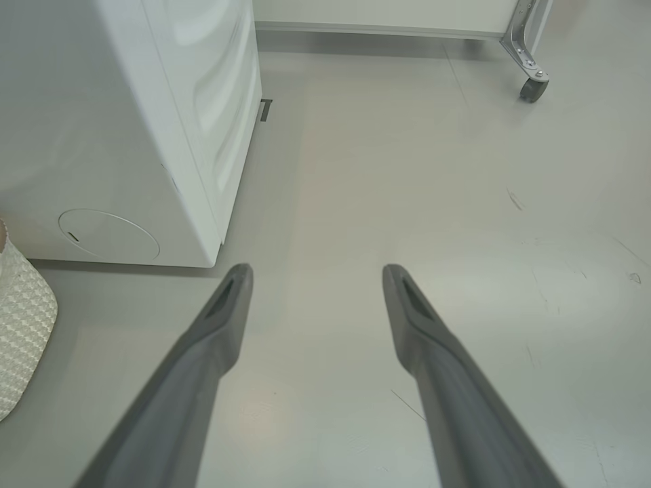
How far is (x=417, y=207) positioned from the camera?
22.78 inches

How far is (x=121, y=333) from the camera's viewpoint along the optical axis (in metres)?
0.40

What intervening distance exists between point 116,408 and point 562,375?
1.780 feet

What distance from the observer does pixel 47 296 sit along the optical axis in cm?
37.3

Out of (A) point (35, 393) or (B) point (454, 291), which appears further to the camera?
(B) point (454, 291)

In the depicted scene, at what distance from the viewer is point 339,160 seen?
64.0 cm

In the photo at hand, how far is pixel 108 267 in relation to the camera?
1.506ft

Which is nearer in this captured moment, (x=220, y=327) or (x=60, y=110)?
(x=220, y=327)

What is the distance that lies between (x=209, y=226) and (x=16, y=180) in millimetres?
199

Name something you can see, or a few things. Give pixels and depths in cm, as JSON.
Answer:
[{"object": "basket", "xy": [5, 318], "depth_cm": 30.3}, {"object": "washing machine", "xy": [188, 135], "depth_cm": 34.3}]

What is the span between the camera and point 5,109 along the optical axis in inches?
9.83

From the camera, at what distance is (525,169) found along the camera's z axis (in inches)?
25.85

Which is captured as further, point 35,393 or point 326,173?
point 326,173

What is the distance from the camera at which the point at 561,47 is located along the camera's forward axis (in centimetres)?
101.2

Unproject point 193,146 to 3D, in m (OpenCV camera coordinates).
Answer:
(-0.144, -0.107, 0.359)

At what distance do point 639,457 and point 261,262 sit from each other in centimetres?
51.8

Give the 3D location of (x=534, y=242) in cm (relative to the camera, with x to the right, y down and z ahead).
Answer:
(33.3, -0.1, 54.5)

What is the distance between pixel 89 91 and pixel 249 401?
1.105 feet
